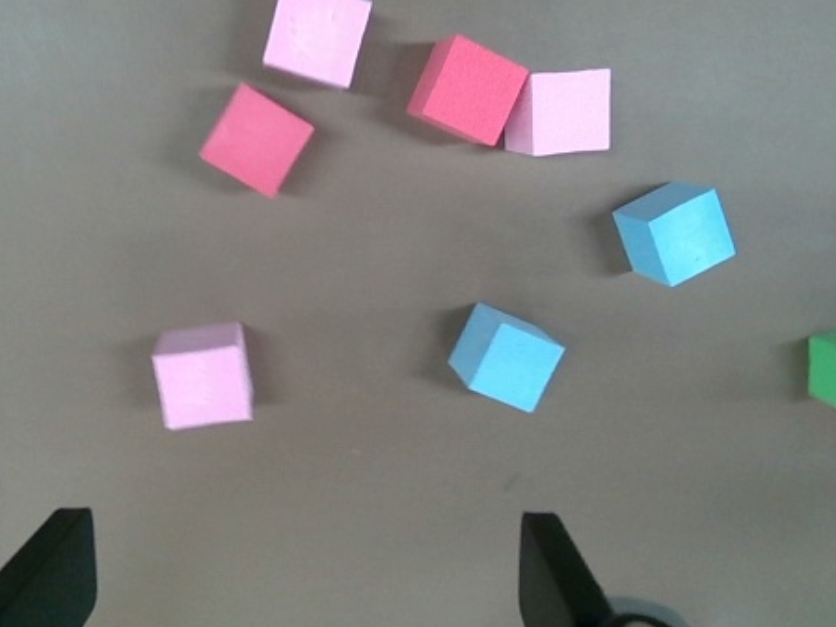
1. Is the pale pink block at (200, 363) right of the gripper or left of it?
left
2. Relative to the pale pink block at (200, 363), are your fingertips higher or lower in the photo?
lower
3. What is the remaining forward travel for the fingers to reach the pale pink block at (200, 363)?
~37 centimeters
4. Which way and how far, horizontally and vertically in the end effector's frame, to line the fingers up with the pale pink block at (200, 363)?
left 10 centimeters and down 3 centimeters
